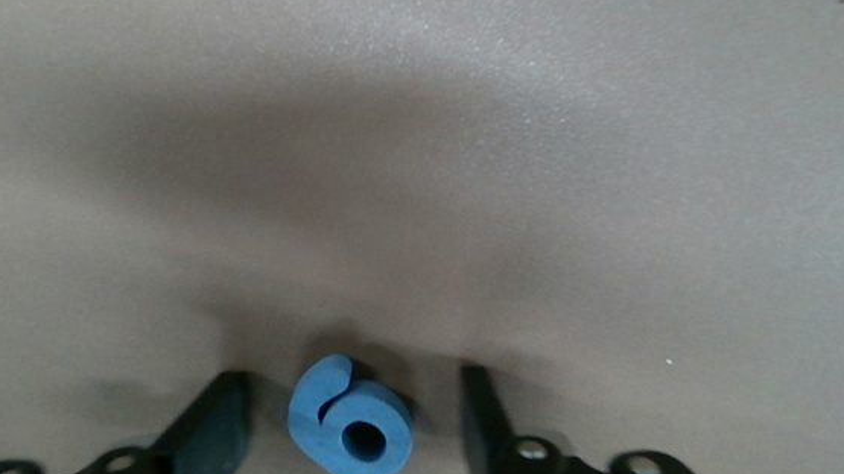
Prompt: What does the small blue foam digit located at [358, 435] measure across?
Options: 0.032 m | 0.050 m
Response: 0.032 m

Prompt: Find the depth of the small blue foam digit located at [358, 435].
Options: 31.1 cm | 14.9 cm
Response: 14.9 cm

